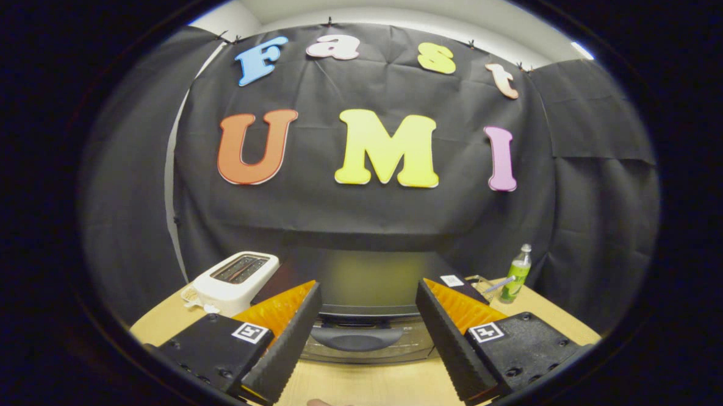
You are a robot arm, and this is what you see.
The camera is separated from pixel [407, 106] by 67 cm.
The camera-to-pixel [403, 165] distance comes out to 64 cm.
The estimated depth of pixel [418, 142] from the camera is 65 cm.
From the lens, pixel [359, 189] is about 62 cm away.
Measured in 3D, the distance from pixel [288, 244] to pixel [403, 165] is 47 cm.
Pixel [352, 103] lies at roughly 65 cm from the camera.
